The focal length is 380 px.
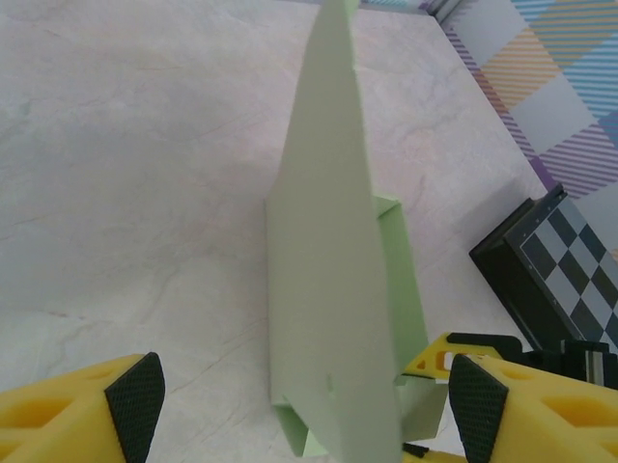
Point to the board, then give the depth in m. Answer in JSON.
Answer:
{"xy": [560, 246], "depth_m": 0.406}

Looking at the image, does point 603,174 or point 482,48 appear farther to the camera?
point 482,48

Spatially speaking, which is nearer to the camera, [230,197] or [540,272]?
[230,197]

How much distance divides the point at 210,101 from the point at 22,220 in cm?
16.4

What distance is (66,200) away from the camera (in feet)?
0.753

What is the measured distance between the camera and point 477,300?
14.57 inches

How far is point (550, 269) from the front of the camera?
37.9 centimetres

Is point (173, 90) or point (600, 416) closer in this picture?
point (600, 416)

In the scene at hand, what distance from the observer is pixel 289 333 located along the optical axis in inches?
8.31

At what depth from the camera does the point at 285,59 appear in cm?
38.1

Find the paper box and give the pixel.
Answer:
(328, 290)

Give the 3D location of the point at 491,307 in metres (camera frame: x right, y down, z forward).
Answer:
(0.187, 0.074, 0.375)

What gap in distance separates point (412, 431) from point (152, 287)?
182 millimetres

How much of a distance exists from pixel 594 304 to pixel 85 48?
0.522 m

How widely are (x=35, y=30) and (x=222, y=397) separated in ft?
0.930

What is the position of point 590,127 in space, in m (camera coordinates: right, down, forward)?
(0.413, -0.151, 0.540)

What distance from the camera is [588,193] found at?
56.2 centimetres

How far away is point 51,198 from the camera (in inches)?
8.90

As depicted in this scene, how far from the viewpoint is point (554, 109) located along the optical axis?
1.862 ft
